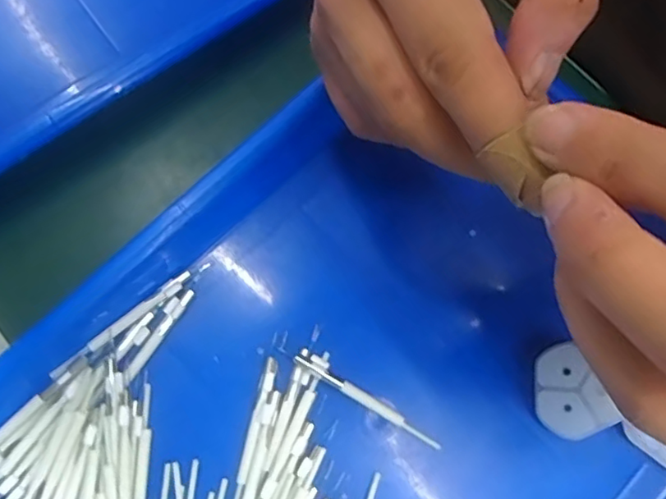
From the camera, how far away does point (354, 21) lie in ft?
0.604

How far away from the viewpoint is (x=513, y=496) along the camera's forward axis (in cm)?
25.7

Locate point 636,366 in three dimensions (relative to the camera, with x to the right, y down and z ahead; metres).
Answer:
(0.069, 0.027, 0.139)

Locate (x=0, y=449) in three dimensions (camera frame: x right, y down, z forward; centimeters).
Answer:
(-13.7, 8.2, 23.3)

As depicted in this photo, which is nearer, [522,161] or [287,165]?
[522,161]

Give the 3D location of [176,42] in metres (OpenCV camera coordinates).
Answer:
(-0.073, -0.097, 0.269)

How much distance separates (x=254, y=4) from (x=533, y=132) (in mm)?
177

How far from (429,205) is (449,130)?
103 mm

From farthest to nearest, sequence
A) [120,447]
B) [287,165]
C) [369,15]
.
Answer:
[287,165]
[120,447]
[369,15]

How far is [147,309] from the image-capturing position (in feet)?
0.828

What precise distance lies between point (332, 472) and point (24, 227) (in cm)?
18.1

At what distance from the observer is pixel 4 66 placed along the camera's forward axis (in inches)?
11.01

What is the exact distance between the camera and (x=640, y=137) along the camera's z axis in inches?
5.43

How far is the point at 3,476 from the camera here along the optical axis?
0.751 feet

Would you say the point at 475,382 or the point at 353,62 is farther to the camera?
the point at 475,382

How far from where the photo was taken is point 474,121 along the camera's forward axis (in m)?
0.163

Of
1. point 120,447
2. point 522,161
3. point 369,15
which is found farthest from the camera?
point 120,447

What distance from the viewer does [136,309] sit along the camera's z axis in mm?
251

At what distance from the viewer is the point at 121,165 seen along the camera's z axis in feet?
0.944

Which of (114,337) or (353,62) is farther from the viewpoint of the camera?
(114,337)

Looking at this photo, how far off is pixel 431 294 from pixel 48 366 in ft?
0.567

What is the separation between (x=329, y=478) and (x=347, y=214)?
0.119 m

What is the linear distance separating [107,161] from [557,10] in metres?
0.211
